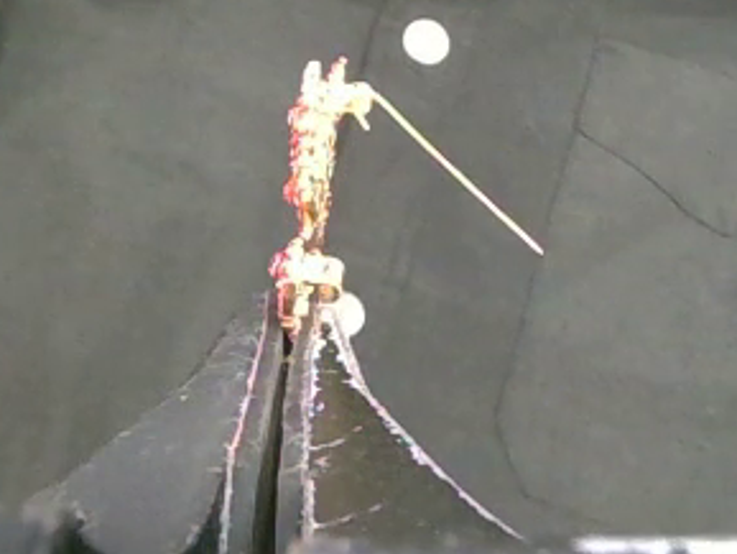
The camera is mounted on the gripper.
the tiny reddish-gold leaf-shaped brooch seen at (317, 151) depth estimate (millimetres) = 133
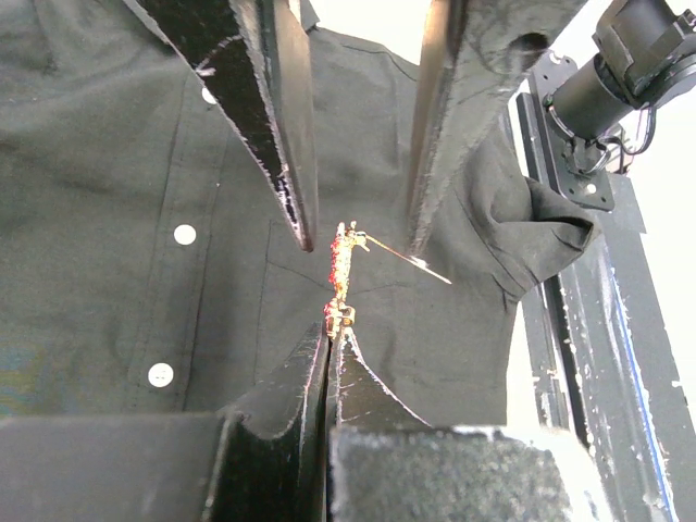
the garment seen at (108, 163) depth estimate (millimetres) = 232
